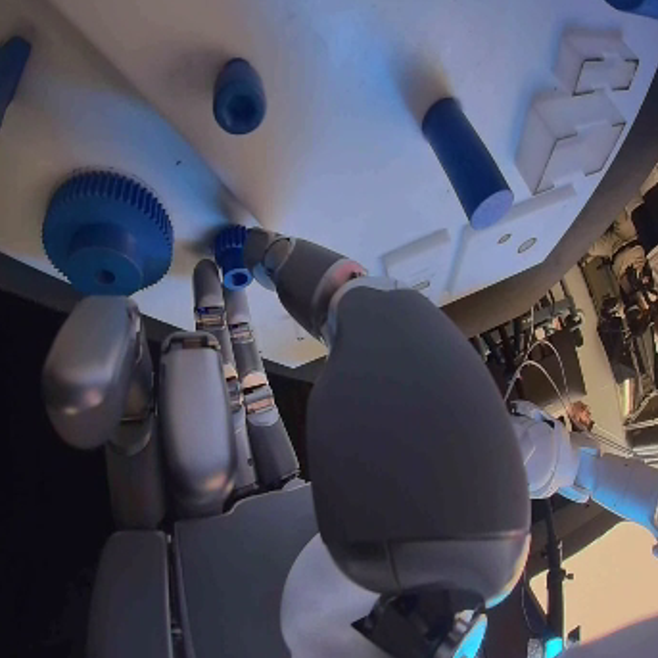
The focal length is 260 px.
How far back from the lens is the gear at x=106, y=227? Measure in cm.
7.5
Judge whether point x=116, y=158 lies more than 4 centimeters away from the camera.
yes
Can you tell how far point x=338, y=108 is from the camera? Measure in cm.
8.2
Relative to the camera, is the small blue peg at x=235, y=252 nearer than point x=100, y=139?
no
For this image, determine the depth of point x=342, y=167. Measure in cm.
10.7
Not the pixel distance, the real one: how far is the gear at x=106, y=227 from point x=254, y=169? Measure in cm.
6.3
